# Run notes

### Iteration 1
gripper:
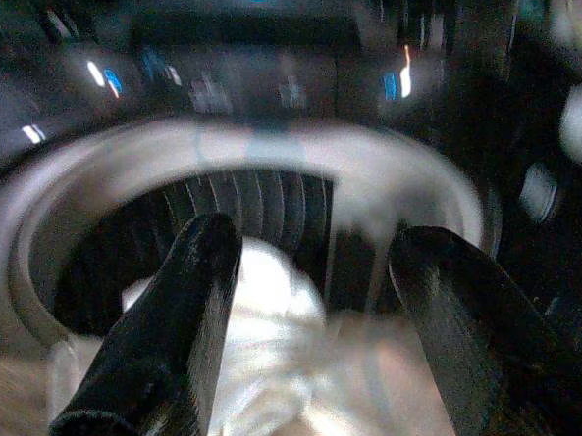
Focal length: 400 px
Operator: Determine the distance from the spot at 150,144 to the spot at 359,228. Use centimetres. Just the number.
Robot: 28
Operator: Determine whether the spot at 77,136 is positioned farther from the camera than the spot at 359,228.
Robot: no
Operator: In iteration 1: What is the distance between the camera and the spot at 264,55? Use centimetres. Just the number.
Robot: 36
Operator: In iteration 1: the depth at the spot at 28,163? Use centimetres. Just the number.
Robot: 39

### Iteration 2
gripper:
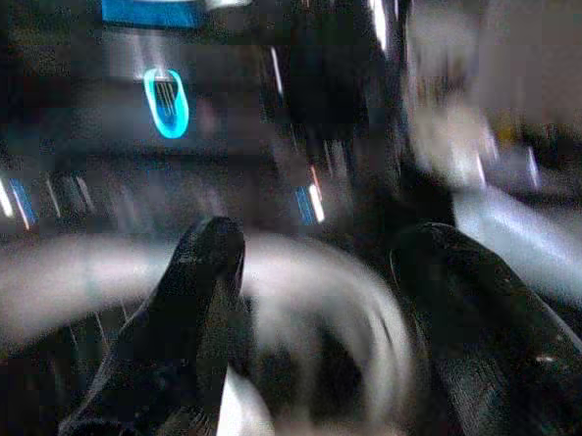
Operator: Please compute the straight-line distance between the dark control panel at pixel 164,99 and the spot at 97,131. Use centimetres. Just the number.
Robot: 7
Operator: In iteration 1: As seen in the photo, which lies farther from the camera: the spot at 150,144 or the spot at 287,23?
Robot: spot at 150,144
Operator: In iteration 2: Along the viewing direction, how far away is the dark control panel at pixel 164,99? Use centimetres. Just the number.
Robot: 36
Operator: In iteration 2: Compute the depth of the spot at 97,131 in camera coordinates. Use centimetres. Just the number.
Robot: 37
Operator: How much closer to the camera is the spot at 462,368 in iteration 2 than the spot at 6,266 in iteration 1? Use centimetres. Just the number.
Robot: 30
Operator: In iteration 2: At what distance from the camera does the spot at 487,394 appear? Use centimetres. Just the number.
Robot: 7
